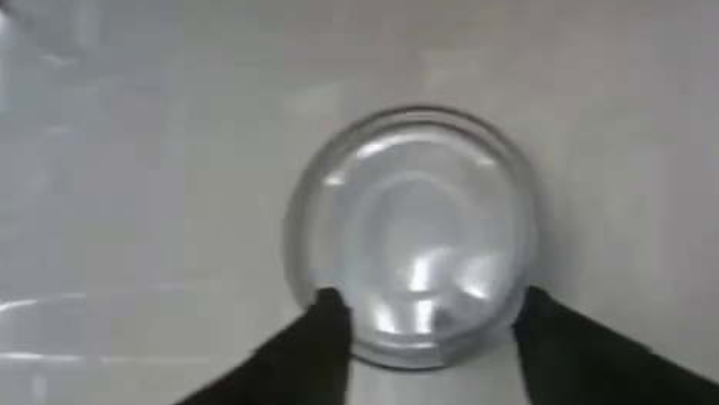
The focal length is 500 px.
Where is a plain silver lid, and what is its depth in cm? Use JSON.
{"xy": [414, 233], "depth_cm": 19.8}
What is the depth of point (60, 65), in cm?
28.2
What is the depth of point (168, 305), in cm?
22.8
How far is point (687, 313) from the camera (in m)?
0.160
